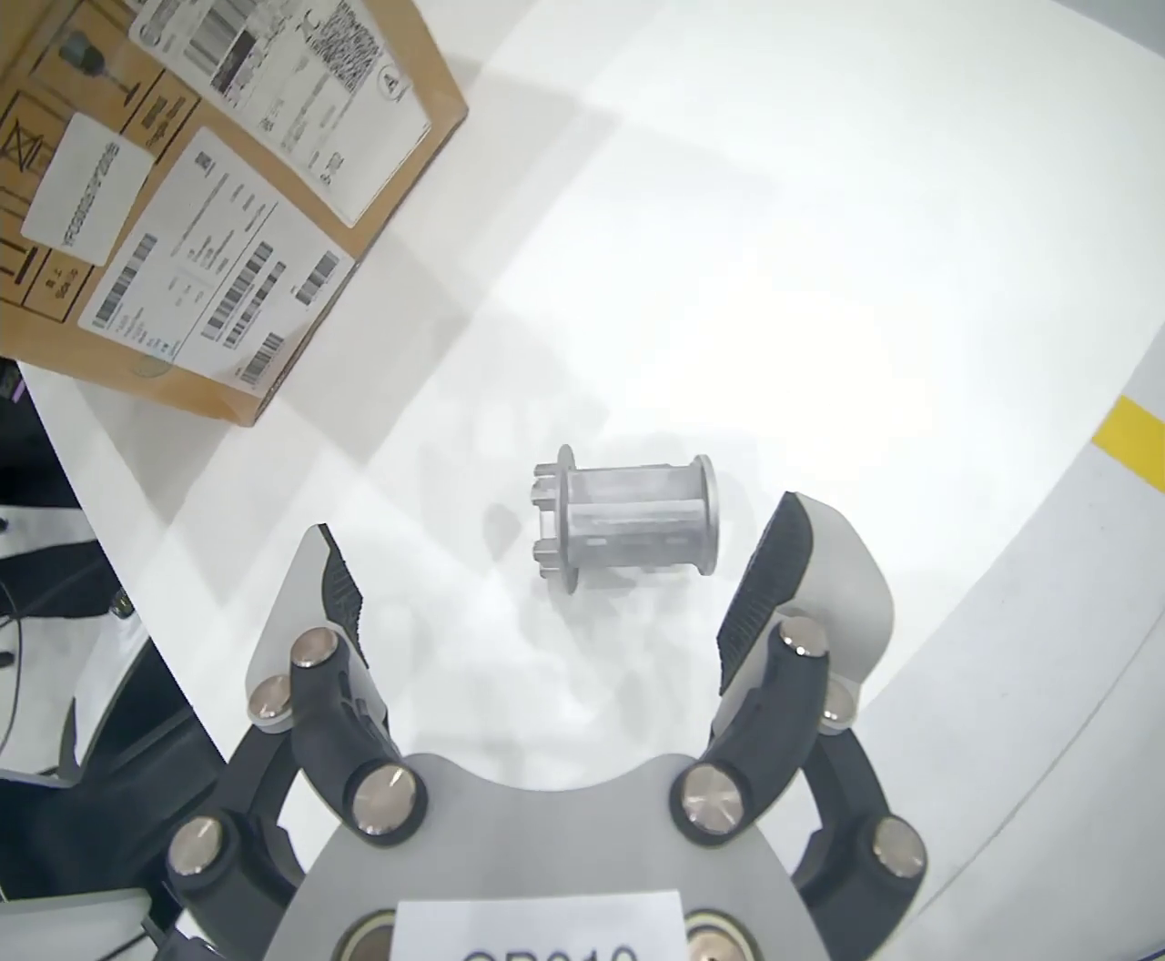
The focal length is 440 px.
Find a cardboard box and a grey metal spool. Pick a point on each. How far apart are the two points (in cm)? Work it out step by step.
Cardboard box: pixel (204, 165), depth ~ 17.3 cm
Grey metal spool: pixel (653, 515), depth ~ 15.6 cm
Gap across the image ~ 23.9 cm
Depth gap = 17.3 - 15.6 = 1.7 cm
Straight-line distance = sqrt(gap across the image**2 + depth gap**2) = sqrt(23.9**2 + 1.7**2) = 24.0 cm
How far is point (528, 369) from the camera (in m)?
0.224
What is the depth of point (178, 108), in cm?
15.2
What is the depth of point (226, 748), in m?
0.261
